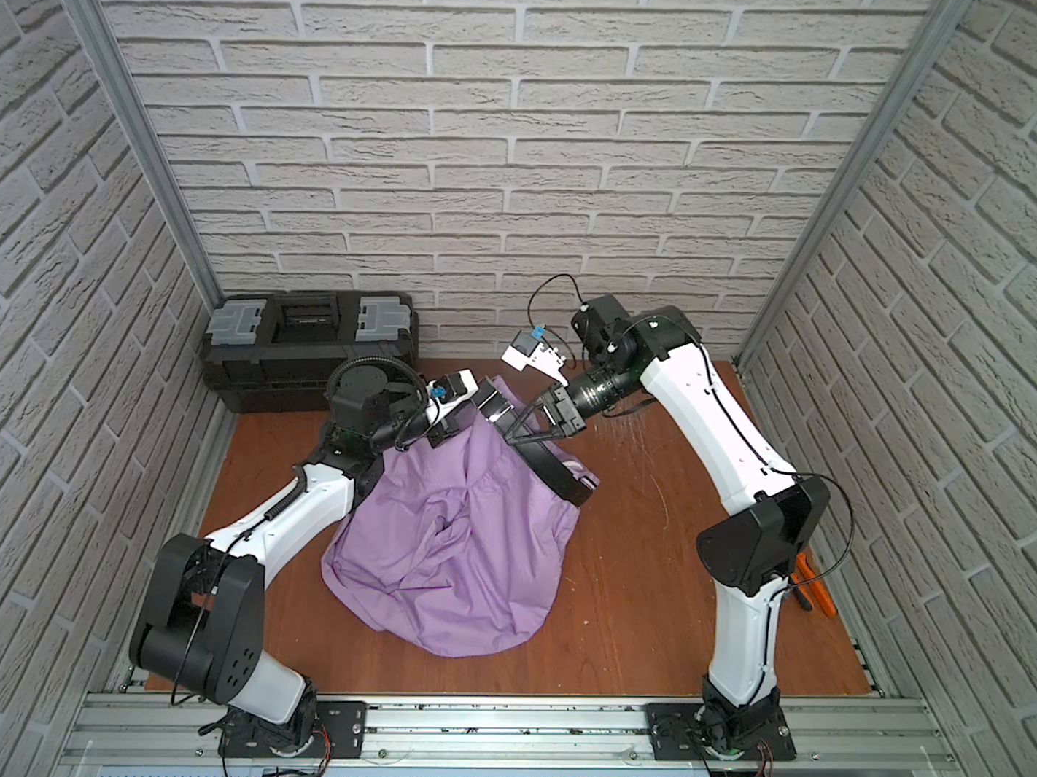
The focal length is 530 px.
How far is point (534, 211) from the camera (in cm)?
99.8
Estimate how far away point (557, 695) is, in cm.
79.6
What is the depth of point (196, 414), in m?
1.095
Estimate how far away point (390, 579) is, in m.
0.869
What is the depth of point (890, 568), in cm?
84.3
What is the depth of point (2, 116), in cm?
61.7
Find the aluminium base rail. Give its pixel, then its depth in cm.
(406, 752), 74.1 cm
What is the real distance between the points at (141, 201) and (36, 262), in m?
0.286
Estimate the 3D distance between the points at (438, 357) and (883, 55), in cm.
91.3
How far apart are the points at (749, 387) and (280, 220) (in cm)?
109.8
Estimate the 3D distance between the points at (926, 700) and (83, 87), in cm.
151.7
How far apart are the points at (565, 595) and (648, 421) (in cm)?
42.8
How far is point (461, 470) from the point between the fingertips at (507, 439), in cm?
16.1
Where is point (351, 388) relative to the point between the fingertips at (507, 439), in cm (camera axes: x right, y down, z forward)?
-19.3, -6.7, -6.9
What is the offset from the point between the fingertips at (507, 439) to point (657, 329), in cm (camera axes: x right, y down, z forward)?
15.8, -13.0, -12.2
